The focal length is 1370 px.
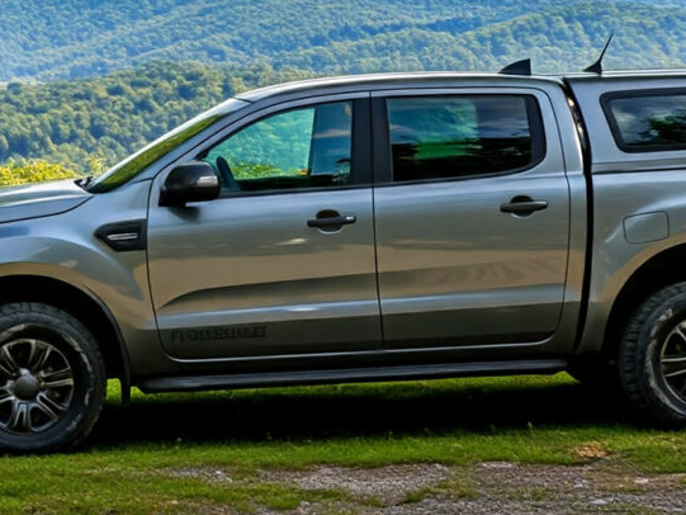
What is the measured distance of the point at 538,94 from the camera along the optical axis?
7508mm

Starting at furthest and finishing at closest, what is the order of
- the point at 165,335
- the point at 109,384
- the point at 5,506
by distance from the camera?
the point at 109,384
the point at 165,335
the point at 5,506

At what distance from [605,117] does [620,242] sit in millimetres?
712

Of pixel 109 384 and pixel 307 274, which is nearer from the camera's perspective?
pixel 307 274

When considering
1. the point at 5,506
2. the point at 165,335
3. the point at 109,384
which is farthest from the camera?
the point at 109,384

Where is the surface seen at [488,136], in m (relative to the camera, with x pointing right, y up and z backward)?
(0.79, 0.66, -7.41)

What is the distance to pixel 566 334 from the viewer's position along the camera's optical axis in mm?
7472

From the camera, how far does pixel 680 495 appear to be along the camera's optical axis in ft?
20.3

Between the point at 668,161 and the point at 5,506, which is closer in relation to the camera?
the point at 5,506

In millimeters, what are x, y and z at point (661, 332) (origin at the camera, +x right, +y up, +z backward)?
(1725, -409, -7425)

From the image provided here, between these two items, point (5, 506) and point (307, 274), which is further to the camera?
point (307, 274)

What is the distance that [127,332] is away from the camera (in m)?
7.09

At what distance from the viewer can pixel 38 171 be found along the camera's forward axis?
60422 mm

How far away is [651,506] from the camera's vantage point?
19.7ft

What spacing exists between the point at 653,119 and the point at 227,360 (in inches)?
106

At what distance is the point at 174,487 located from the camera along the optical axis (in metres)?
6.36

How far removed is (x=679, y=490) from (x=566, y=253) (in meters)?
1.56

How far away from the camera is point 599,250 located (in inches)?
290

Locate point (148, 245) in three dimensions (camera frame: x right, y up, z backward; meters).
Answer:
(-1.00, 0.06, -7.04)

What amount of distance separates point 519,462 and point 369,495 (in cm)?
103

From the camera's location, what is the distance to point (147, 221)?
7.05 m

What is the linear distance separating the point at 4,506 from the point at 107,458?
3.54 feet

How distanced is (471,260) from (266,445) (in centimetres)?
150
